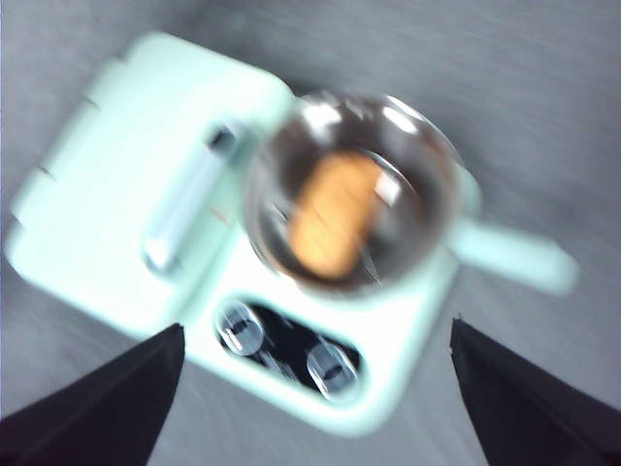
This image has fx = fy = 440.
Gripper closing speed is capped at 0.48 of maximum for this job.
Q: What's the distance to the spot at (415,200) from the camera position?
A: 31.6 cm
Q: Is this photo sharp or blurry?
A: It is blurry, with the whole scene looking soft and smeared.
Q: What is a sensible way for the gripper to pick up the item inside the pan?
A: Come down from above and close gently across its narrower sides, keeping the fingers clear of the pan's rim.
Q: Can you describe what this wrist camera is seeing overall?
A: A pale mint-green toy-like stove unit sits on a dark grey surface, with a dark round pan on it holding an orange-brown item. The unit also has a greyish bar on one side and a black panel with two round knobs. Two dark gripper fingers show at the bottom corners.
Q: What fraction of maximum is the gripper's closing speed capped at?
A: 0.48 of maximum
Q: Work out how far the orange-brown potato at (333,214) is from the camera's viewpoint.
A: 30.1 cm
